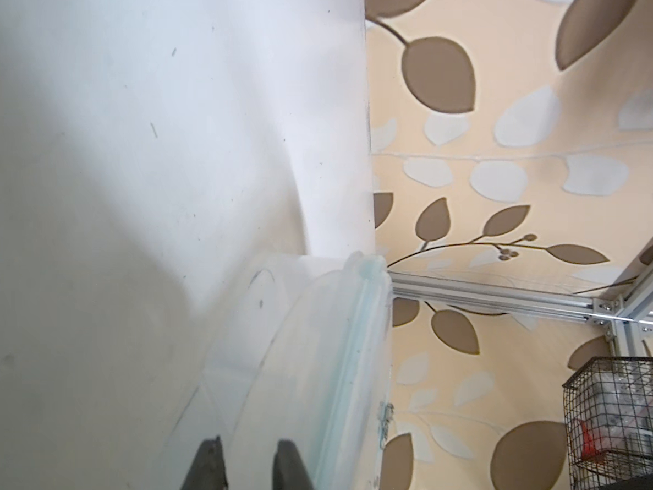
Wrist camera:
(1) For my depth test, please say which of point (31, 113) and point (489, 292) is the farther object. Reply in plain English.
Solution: Point (489, 292) is further.
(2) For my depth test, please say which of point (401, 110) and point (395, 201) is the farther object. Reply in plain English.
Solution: Point (395, 201) is further.
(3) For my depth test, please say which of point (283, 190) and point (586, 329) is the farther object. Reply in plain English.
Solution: Point (586, 329) is further.
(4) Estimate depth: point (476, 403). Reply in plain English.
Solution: Approximately 705 millimetres.
